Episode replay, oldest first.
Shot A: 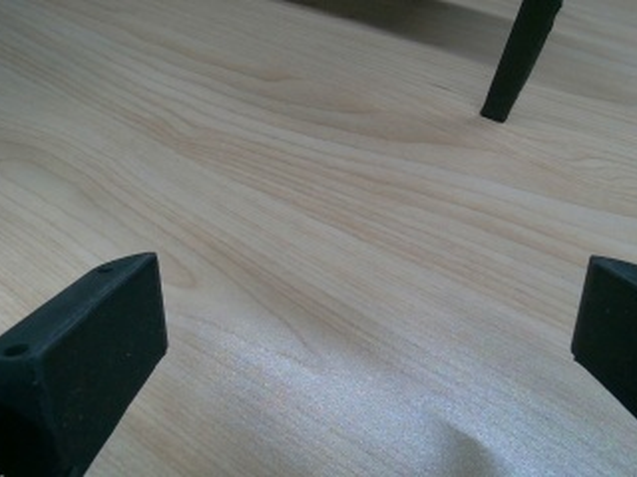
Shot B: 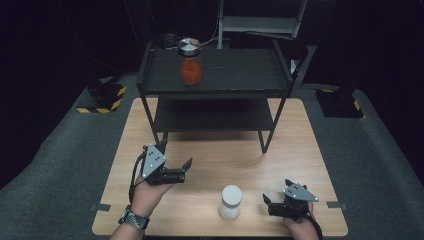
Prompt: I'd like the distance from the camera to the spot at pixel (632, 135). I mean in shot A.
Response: about 0.169 m

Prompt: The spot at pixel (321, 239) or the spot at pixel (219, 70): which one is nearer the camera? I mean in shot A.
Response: the spot at pixel (321, 239)

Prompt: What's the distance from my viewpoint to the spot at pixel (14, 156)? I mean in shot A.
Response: about 0.133 m

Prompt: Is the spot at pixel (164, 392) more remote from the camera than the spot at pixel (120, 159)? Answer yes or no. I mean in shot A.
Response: no

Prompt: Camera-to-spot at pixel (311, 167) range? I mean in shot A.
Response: about 0.140 m

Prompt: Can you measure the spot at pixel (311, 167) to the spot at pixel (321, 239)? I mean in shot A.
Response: about 0.031 m

